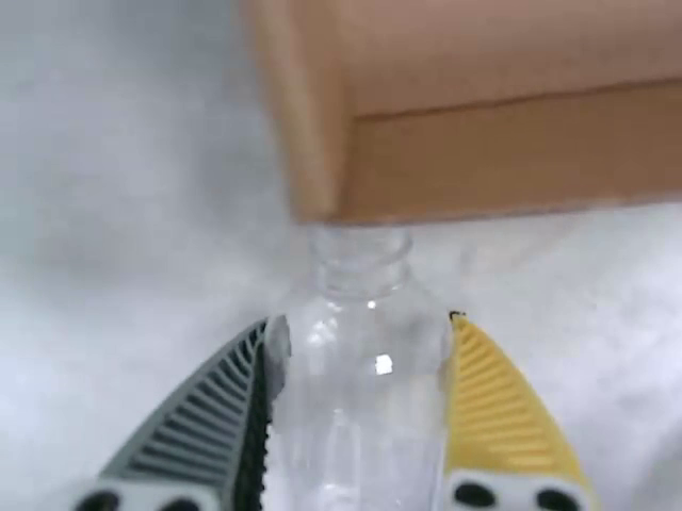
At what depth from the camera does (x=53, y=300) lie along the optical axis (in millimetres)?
132

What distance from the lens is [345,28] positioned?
0.10 metres

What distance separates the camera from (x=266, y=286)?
5.18 inches

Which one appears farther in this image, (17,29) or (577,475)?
(17,29)

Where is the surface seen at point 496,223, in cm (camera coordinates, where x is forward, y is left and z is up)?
(12.5, -4.0, 0.9)

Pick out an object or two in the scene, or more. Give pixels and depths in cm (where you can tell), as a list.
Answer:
- box (501, 159)
- bottle (362, 415): 10.3 cm

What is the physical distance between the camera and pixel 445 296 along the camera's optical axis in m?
0.13

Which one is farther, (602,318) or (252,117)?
(602,318)

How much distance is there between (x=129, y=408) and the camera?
14.9 centimetres

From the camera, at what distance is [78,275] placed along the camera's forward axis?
0.422ft

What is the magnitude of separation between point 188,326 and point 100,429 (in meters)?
0.05

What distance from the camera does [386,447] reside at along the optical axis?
10.3cm

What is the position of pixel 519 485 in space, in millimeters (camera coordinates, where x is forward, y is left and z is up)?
(71, -26, -34)

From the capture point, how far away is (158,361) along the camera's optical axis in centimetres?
14.1

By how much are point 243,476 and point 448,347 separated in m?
0.05

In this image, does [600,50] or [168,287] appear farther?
[168,287]

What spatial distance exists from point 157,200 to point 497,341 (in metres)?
0.10

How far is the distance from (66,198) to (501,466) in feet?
0.37
